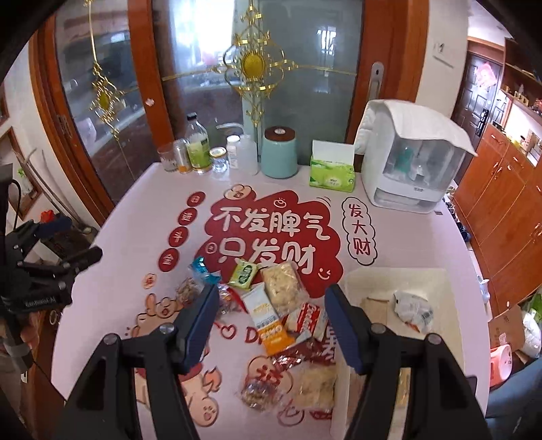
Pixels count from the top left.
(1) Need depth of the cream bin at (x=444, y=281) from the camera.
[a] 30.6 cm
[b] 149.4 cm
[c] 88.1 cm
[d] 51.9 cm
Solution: [a]
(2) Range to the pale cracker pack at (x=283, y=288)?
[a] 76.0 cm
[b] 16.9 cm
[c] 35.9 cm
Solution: [c]
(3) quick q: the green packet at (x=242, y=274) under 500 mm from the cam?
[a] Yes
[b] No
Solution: [a]
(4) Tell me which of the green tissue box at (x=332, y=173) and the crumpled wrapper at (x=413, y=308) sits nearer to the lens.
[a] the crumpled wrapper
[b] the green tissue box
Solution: [a]
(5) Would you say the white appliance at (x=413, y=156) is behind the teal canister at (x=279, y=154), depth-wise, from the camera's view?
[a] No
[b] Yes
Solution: [a]
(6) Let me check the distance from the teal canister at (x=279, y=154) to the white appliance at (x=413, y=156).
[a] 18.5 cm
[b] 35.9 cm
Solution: [b]
